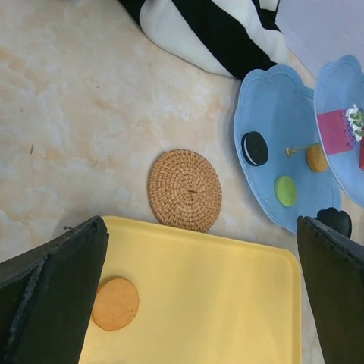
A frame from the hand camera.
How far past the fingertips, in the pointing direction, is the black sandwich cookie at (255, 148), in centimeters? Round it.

23 cm

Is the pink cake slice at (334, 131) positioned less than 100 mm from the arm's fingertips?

No

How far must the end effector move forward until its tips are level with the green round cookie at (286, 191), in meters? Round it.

0.21 m

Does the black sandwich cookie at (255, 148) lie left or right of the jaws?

Right

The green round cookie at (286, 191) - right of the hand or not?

Yes

